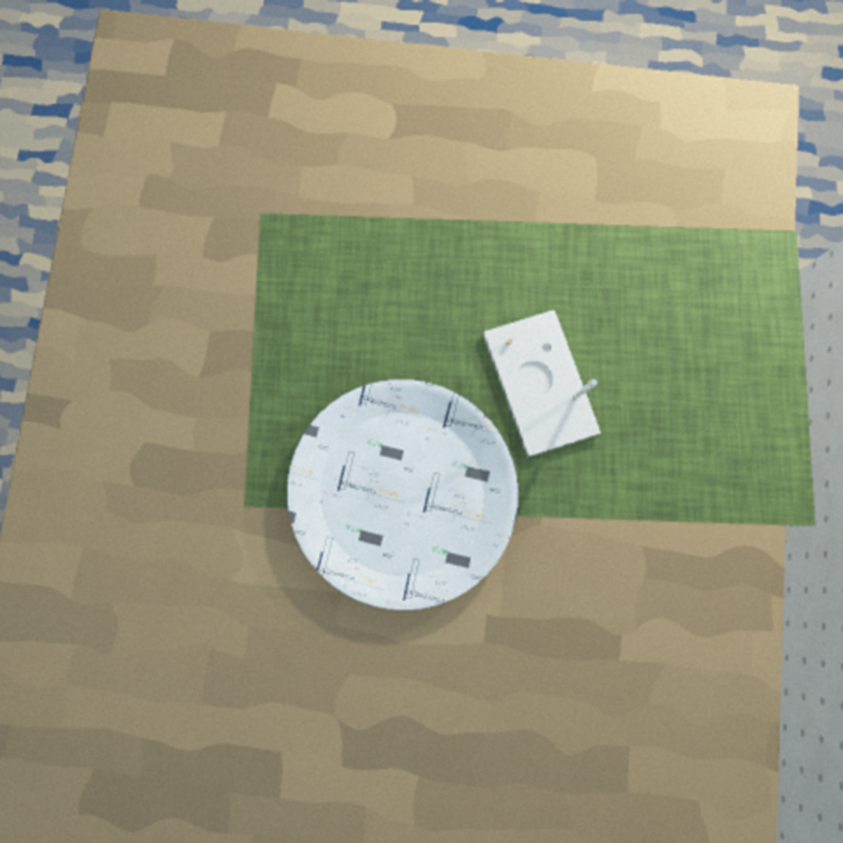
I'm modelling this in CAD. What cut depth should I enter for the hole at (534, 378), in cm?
0.4
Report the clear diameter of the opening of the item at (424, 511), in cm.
21.4
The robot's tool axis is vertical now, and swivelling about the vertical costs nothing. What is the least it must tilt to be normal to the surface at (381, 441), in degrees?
0
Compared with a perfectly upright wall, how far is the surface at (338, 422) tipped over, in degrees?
66
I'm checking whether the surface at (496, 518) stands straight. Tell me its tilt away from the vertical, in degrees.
66
